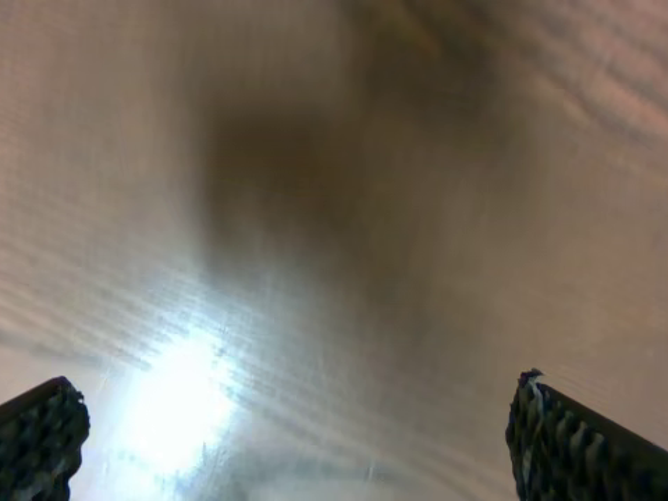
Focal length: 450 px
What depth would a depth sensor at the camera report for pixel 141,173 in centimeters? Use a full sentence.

From the look of it, pixel 141,173 is 18.8 centimeters from the camera.

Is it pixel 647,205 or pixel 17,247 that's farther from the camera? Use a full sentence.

Of the pair pixel 647,205 and pixel 17,247, the one farther out is pixel 647,205.

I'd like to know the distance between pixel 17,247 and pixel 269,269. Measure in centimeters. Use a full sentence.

The real-world distance between pixel 17,247 and pixel 269,269 is approximately 10.9 centimeters.

